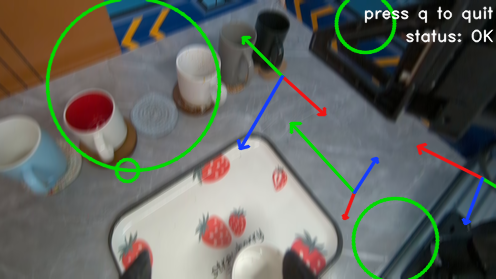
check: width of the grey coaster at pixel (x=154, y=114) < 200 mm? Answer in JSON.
{"answer": true}
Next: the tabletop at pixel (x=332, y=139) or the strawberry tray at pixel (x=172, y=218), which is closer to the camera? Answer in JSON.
{"answer": "strawberry tray"}
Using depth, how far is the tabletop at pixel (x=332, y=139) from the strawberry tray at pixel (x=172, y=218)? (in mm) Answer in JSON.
{"answer_mm": 392}
